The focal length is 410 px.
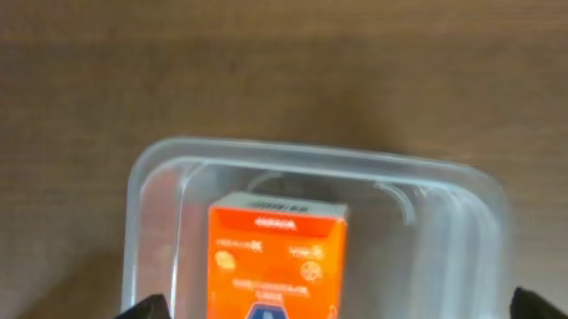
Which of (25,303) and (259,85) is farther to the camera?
(25,303)

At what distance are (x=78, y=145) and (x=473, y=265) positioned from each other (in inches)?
9.83

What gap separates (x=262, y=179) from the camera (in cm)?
24.3

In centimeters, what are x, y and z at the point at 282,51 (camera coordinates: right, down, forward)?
(0.0, -6.2, 23.7)

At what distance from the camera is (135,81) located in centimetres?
25.5

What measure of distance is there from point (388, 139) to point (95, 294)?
0.208 meters

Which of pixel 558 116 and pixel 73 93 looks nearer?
pixel 558 116

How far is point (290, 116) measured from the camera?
0.238 meters

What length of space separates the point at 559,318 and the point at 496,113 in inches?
6.71

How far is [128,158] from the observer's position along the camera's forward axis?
0.259 m

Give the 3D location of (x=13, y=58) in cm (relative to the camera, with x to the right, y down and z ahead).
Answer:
(-16.6, -6.2, 26.8)

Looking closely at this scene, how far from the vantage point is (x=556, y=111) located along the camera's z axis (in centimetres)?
21.1

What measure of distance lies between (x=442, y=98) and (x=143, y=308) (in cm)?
19.1

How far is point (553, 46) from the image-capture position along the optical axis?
0.687 feet

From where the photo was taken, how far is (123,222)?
262mm

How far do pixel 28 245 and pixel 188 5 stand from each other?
183 mm

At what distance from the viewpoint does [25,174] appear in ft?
0.891

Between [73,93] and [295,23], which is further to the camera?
[73,93]

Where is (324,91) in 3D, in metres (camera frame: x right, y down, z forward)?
(0.024, -0.039, 0.234)

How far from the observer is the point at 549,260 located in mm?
216

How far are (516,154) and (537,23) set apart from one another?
0.073 meters
